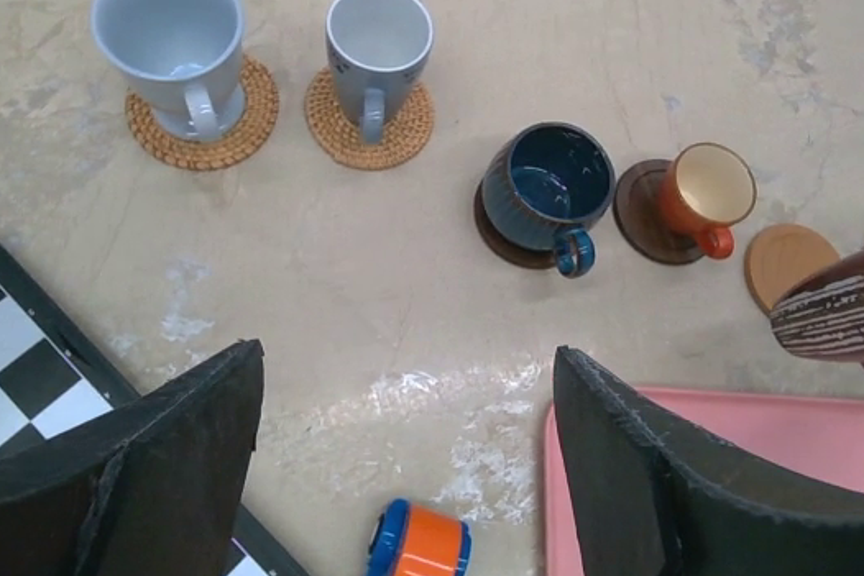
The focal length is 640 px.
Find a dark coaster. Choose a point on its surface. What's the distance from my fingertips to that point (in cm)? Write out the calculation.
Where the fingertips would meet: pixel (407, 360), depth ~ 14.8 cm
Dark coaster: pixel (649, 237), depth ~ 49.7 cm
Ahead = object depth - fingertip depth = 49.7 - 14.8 = 34.9 cm
Right of the fingertips ~ 16.9 cm
Down from the fingertips ~ -3.8 cm
Total distance = sqrt(ahead**2 + right**2 + down**2) = sqrt(34.9**2 + 16.9**2 + (-3.8)**2) = 39.0 cm
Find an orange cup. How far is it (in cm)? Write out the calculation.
Position in the image: (707, 192)
Opposite edges: (688, 235), (728, 150)
Size in the image = sqrt((728 - 688)**2 + (235 - 150)**2) = 94 px
True size ~ 6.9 cm
Distance from the camera = focal length * true size / size in the image = 640 * 6.9 / 94 = 47.0 cm
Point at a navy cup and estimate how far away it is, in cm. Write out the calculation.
Position in the image: (547, 187)
Opposite edges: (521, 246), (590, 136)
Size in the image = sqrt((590 - 521)**2 + (246 - 136)**2) = 130 px
True size ~ 9.0 cm
Distance from the camera = focal length * true size / size in the image = 640 * 9.0 / 130 = 44.3 cm
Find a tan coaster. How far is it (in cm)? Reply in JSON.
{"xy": [189, 155], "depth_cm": 45.4}
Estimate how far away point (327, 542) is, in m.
0.39
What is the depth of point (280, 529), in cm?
39.1
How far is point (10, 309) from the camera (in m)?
0.38
